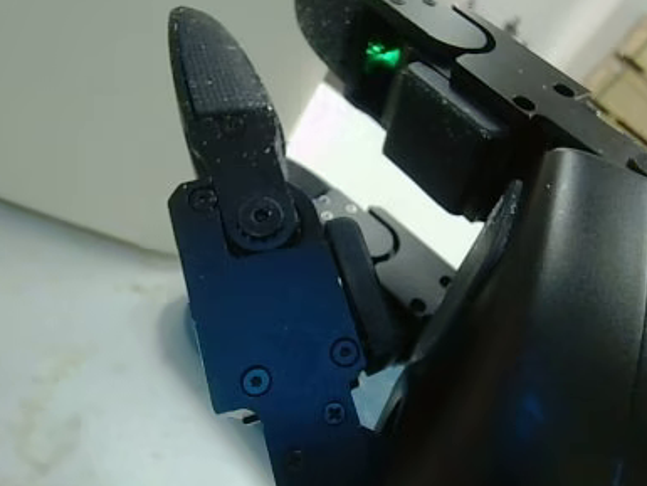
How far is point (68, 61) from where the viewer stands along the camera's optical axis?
0.181 meters

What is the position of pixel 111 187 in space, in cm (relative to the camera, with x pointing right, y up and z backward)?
(-7.9, 2.1, -20.5)

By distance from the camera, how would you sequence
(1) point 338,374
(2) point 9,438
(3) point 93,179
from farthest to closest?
(3) point 93,179, (2) point 9,438, (1) point 338,374

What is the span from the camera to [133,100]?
7.48 inches

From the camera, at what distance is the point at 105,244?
214mm

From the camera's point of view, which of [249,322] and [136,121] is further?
[136,121]

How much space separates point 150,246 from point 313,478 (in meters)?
0.166

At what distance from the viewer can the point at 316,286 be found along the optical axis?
0.245 feet

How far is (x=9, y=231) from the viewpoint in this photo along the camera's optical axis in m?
0.199

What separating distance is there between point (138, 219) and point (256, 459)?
0.104m

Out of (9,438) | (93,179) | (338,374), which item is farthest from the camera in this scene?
(93,179)

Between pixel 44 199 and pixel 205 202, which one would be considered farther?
pixel 44 199

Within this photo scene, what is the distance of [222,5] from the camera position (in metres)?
0.179

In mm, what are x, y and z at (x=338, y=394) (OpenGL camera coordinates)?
(2, -22, -71)

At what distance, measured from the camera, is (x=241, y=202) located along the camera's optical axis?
77mm

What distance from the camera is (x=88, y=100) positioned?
0.188 meters

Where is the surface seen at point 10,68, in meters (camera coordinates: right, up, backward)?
(-0.100, 0.056, -0.180)

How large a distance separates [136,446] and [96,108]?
0.115 m

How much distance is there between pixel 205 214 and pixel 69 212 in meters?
0.151

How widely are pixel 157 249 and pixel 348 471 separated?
0.170 metres

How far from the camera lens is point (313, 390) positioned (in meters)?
0.071

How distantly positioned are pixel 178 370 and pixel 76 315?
1.53 inches

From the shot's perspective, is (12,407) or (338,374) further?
(12,407)
